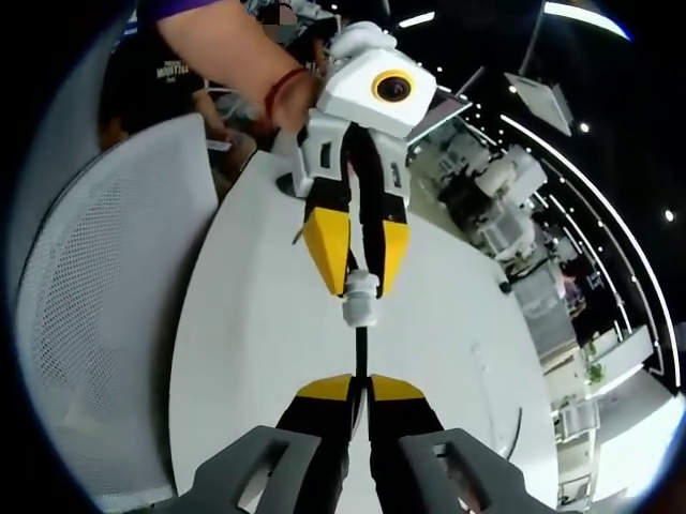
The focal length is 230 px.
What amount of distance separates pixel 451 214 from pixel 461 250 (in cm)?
299.4

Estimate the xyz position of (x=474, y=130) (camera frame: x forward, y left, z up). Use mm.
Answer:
(3906, -2708, 3080)

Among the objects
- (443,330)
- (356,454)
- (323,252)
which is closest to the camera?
(323,252)

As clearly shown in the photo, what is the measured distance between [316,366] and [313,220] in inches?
8.28

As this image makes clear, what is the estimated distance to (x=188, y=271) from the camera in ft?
0.84

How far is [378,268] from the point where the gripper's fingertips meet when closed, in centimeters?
6.3

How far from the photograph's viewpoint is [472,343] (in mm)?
475

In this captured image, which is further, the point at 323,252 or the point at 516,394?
the point at 516,394

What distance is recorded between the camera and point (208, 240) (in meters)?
0.28

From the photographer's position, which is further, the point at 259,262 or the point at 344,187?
the point at 259,262

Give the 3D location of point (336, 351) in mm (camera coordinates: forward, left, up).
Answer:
(291, 24, -115)

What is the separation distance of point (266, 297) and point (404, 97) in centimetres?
27.1

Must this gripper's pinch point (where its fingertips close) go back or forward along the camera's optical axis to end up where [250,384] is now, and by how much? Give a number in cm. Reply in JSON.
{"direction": "forward", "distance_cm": 8.1}

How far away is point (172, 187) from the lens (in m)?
0.21

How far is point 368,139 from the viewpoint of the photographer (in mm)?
157

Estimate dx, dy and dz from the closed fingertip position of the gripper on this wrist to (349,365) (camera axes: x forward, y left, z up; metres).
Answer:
(0.163, 0.010, -0.074)

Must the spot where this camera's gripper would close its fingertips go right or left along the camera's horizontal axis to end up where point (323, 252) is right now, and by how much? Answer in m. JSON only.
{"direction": "left", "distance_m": 0.020}

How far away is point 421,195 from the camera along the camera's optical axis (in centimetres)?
328.2

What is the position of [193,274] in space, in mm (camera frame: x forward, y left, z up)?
(239, 207, -10)

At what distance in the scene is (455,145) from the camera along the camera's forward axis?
4.00 metres

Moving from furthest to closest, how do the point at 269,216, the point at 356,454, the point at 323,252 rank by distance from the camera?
the point at 269,216, the point at 356,454, the point at 323,252

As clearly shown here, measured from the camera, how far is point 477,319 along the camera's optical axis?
21.80 inches

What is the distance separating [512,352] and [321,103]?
2.687 feet

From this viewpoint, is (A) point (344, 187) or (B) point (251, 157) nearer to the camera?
(A) point (344, 187)

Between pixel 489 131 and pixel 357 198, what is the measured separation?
5.18 m

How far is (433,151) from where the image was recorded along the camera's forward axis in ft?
13.99

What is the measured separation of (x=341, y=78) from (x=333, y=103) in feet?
0.06
